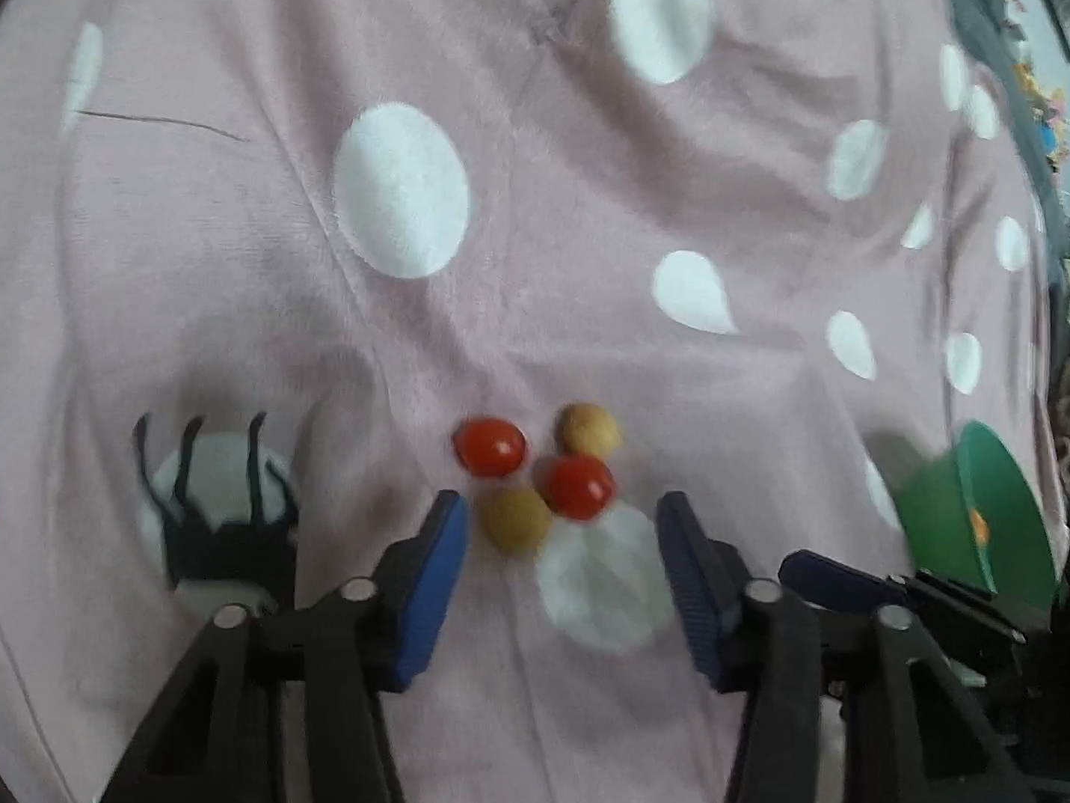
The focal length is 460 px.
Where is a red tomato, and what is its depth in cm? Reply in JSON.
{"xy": [491, 446], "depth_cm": 18.7}
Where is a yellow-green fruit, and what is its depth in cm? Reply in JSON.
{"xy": [516, 517], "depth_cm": 17.5}
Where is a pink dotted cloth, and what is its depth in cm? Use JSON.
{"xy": [379, 172], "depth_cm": 15.4}
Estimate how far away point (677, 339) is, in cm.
25.3
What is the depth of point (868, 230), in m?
0.343
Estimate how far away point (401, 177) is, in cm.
16.0
